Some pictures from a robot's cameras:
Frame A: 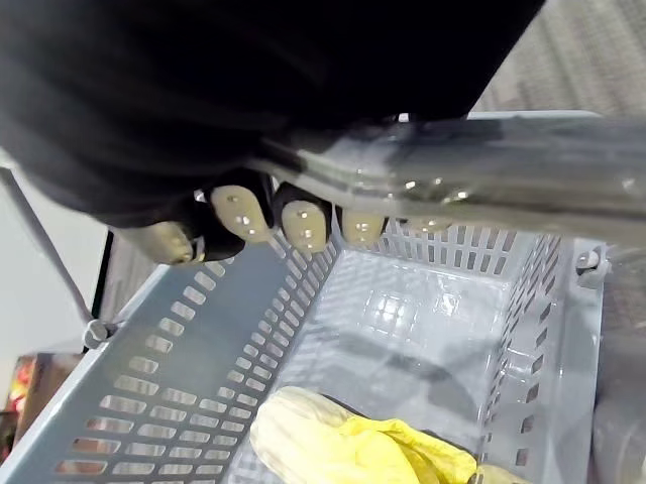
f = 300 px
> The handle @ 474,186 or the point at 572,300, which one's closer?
the handle @ 474,186
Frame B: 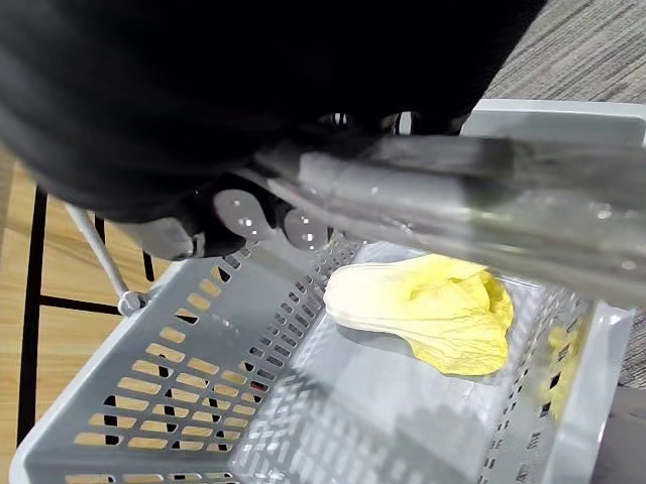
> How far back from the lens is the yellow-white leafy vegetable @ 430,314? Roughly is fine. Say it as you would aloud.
twenty-eight centimetres
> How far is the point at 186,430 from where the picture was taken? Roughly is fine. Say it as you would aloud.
twenty-seven centimetres
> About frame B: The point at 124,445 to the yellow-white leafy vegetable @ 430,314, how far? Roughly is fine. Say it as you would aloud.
twenty-seven centimetres
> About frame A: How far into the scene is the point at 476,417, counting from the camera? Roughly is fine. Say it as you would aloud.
twenty-eight centimetres
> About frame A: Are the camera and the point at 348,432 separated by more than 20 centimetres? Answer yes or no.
yes
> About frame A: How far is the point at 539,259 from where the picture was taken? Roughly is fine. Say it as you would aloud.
twenty-two centimetres
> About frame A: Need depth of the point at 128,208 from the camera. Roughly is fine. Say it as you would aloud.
seven centimetres
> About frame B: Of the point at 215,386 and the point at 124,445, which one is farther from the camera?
the point at 215,386
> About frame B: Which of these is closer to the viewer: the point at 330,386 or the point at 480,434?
the point at 480,434
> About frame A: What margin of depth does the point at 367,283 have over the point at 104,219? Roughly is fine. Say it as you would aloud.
thirty-two centimetres
